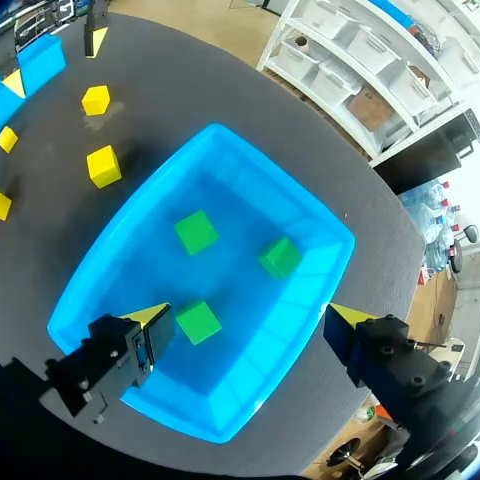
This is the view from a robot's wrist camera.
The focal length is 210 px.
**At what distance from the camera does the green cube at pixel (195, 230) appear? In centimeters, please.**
The camera is 17.3 cm from the green cube at pixel (195, 230).

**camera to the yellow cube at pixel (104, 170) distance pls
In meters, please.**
Around 0.162 m.

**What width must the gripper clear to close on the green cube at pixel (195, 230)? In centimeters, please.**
Roughly 2.9 cm.

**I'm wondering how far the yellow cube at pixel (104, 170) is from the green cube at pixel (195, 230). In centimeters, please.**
It comes to 11.6 cm.

